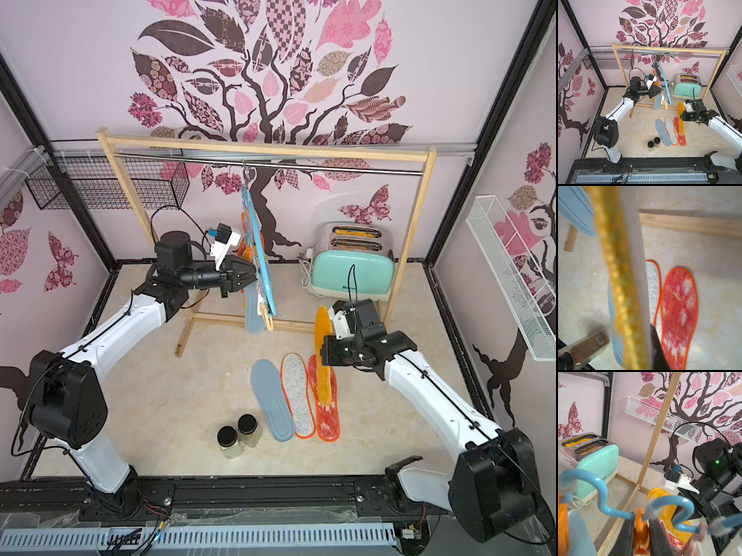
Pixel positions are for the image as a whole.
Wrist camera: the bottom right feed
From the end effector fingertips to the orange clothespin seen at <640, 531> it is 2.0 cm.
